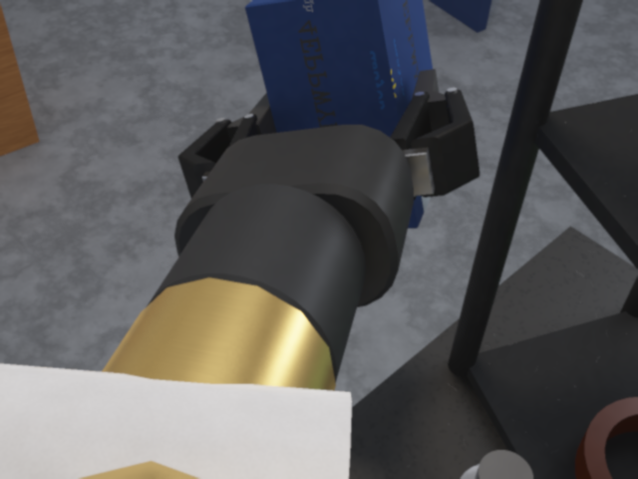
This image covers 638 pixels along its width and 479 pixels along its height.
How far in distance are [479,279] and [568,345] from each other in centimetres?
13.2

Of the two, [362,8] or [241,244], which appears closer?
[241,244]

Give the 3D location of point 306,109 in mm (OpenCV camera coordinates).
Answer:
(-6, -66, 411)

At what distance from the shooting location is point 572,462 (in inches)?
21.36

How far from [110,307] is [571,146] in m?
1.193

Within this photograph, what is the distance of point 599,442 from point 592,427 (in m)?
0.011

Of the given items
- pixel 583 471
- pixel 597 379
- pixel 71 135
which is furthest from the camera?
pixel 71 135

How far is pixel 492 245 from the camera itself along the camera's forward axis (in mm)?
498

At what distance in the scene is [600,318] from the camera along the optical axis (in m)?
0.628

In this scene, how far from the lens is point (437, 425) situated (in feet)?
1.873

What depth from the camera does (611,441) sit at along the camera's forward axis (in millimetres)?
554

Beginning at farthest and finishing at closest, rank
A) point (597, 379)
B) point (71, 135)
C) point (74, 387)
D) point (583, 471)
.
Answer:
point (71, 135) → point (597, 379) → point (583, 471) → point (74, 387)

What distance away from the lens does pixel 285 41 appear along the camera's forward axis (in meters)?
0.395

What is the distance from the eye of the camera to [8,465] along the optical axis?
0.162 meters

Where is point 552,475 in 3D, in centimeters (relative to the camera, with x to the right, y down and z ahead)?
(15.5, 15.6, 53.6)

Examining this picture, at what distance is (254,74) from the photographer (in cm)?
199.7

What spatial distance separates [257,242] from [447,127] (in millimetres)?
124

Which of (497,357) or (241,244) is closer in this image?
(241,244)

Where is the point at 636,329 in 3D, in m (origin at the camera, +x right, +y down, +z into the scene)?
(0.244, 0.069, 0.622)

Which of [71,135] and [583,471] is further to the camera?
[71,135]

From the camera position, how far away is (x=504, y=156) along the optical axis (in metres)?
0.452

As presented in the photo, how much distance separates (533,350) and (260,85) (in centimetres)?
146.8

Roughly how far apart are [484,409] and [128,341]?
0.408 meters
